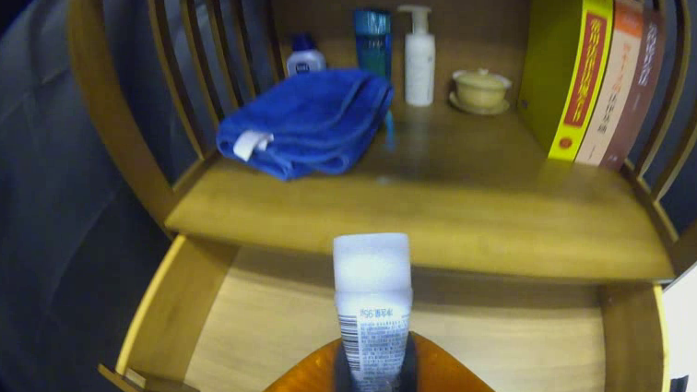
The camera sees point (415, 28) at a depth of 38.7 cm.
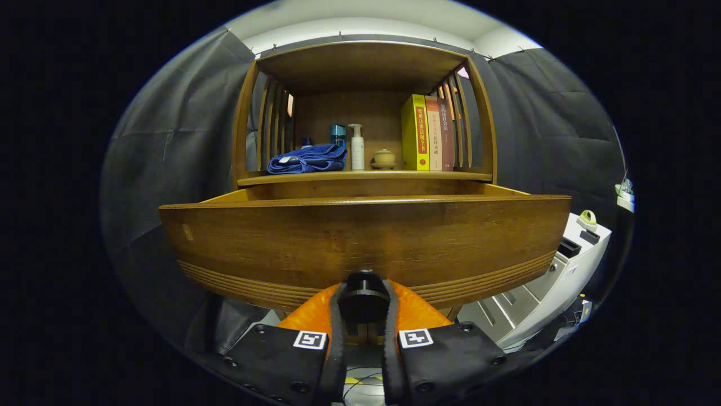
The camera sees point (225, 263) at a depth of 15.4 cm.
